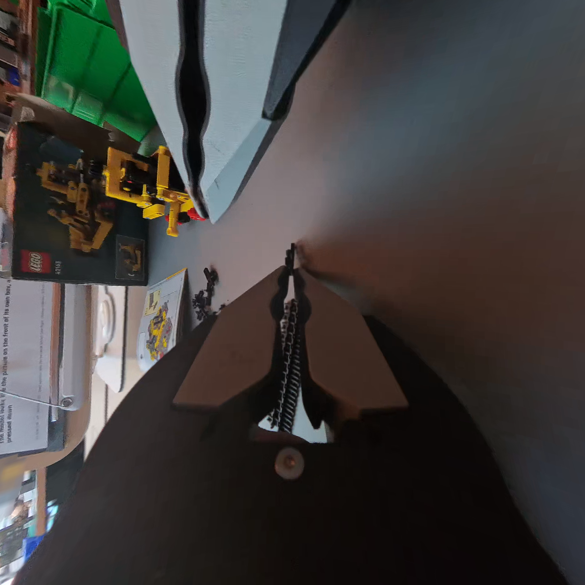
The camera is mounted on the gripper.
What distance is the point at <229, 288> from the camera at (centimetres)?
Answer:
I'd say 20.4 cm.
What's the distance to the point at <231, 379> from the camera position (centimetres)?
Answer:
Close to 7.1 cm.
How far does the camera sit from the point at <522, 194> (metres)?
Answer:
I'd estimate 0.088 m.
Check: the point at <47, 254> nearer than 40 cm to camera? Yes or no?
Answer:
yes
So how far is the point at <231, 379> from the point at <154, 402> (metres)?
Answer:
Roughly 0.020 m in a straight line.
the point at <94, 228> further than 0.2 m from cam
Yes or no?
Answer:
yes
